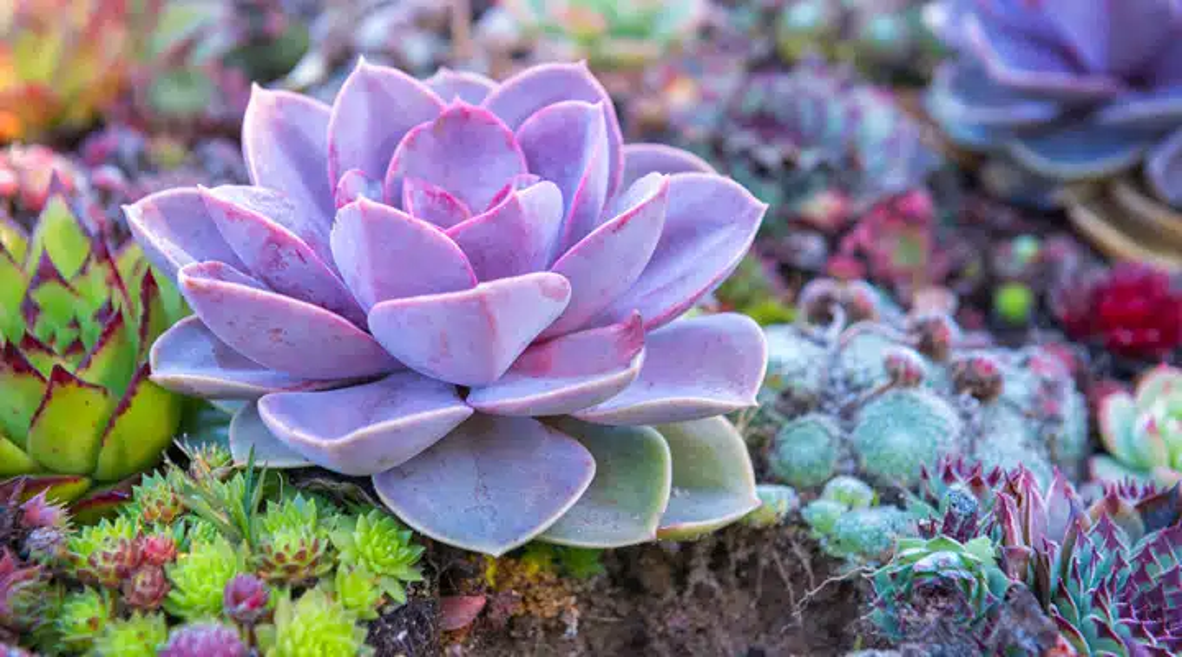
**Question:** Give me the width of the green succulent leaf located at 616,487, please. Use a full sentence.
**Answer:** Measured across, the green succulent leaf located at 616,487 comes to 1.2 inches.

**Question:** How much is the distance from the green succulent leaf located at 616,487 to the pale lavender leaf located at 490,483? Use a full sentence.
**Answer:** As the crow flies, the green succulent leaf located at 616,487 to the pale lavender leaf located at 490,483 is 1.2 inches.

